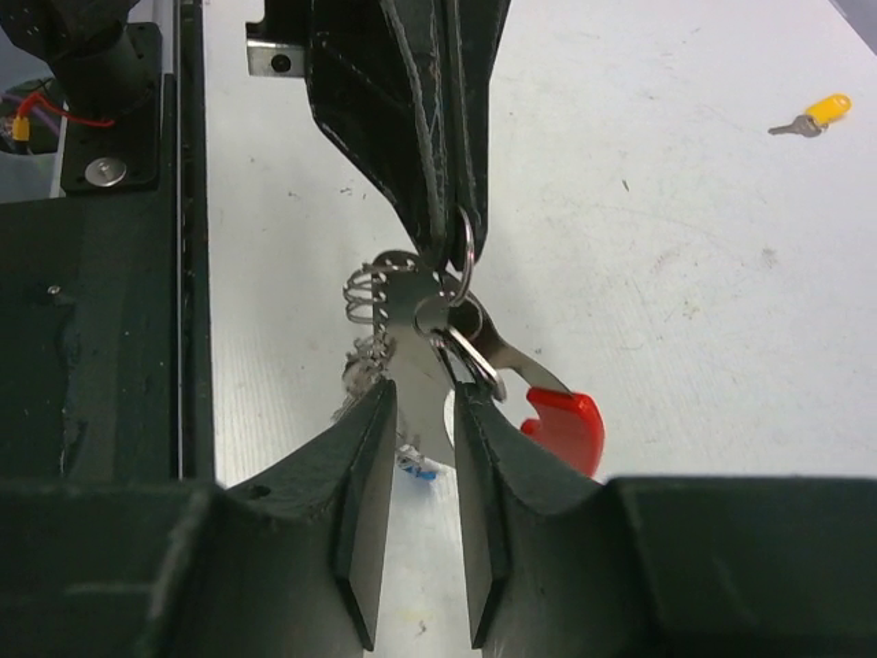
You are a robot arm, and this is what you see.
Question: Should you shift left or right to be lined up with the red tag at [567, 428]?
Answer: Right, as far as I can tell.

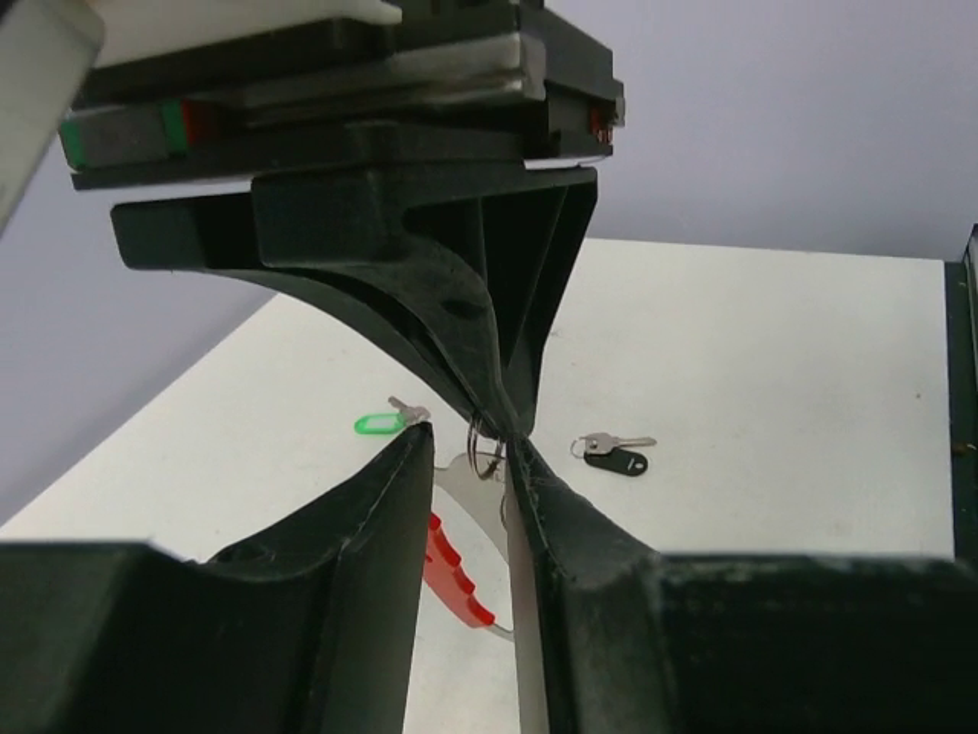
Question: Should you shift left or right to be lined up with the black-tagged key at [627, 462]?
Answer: Right, as far as I can tell.

